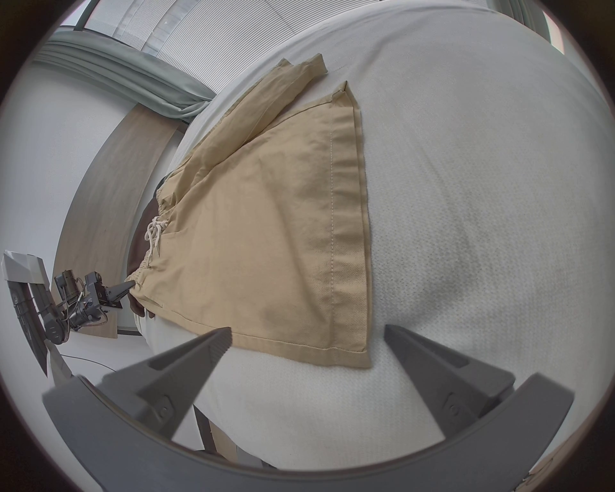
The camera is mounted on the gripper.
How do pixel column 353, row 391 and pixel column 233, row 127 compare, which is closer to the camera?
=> Pixel column 353, row 391.
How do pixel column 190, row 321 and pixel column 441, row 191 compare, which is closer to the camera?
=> Pixel column 441, row 191.
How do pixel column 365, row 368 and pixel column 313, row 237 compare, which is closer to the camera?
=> Pixel column 365, row 368.
